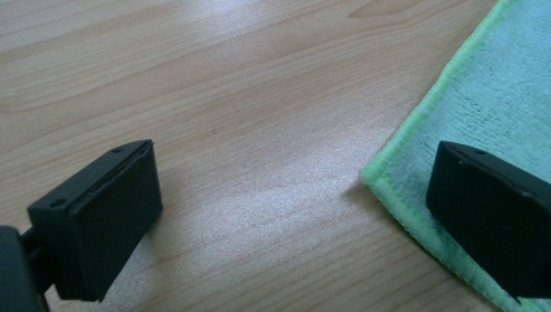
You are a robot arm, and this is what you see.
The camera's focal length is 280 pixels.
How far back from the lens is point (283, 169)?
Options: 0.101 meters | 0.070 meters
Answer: 0.101 meters
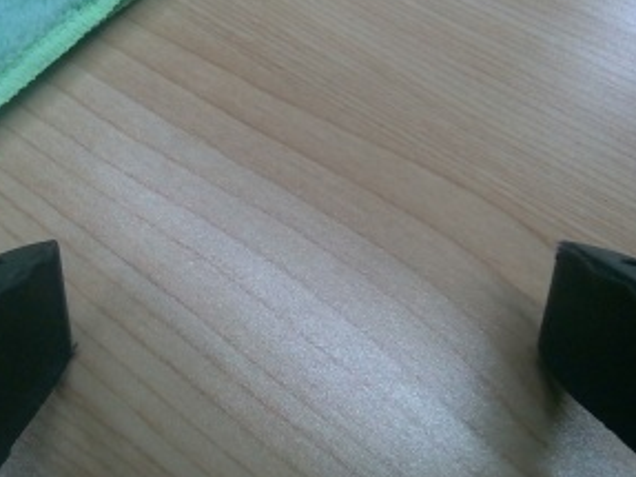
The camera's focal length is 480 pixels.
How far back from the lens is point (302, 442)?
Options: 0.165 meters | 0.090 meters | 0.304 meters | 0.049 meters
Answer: 0.090 meters
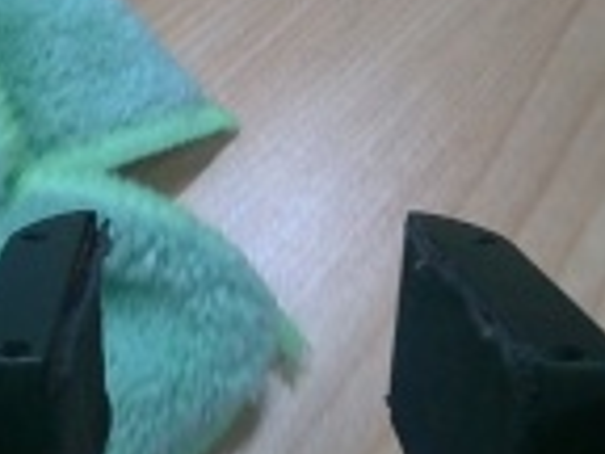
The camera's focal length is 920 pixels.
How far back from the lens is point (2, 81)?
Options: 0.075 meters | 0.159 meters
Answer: 0.159 meters
